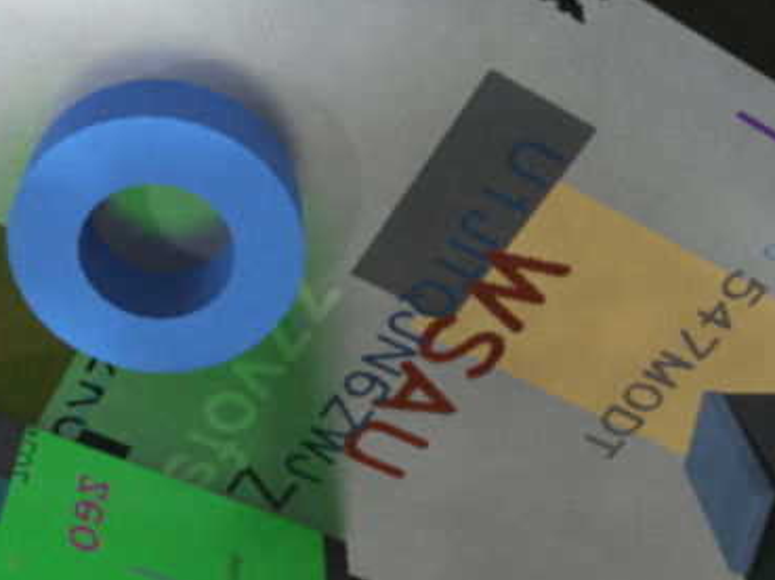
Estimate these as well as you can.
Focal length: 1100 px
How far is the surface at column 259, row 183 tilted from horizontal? roughly 0 deg
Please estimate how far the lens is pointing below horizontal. roughly 57 deg
